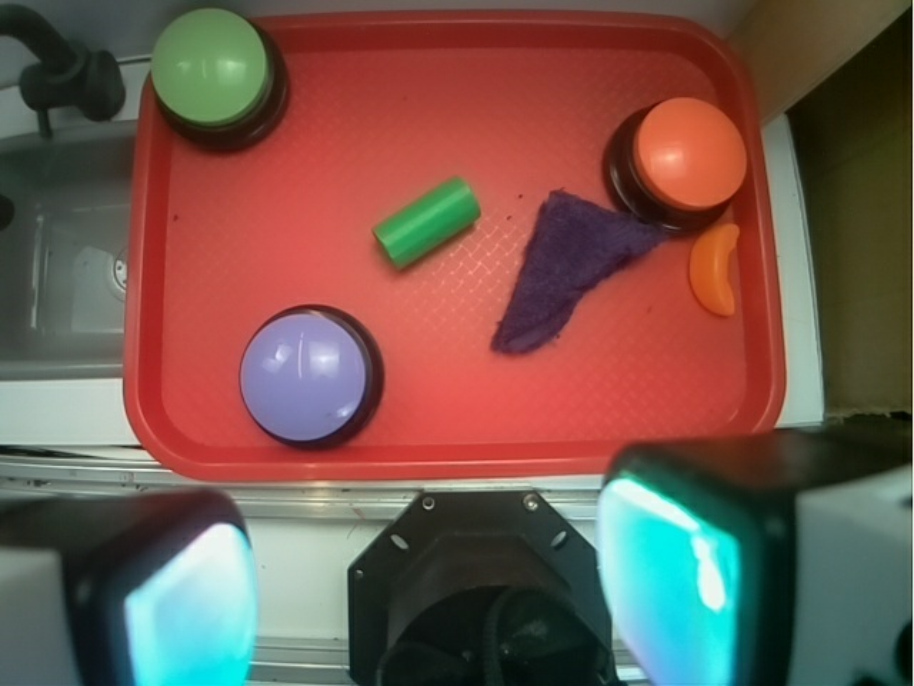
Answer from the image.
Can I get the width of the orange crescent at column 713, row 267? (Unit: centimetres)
about 2.9 centimetres
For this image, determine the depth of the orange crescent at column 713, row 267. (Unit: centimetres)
about 32.1 centimetres
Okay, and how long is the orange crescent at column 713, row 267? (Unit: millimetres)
about 62 millimetres
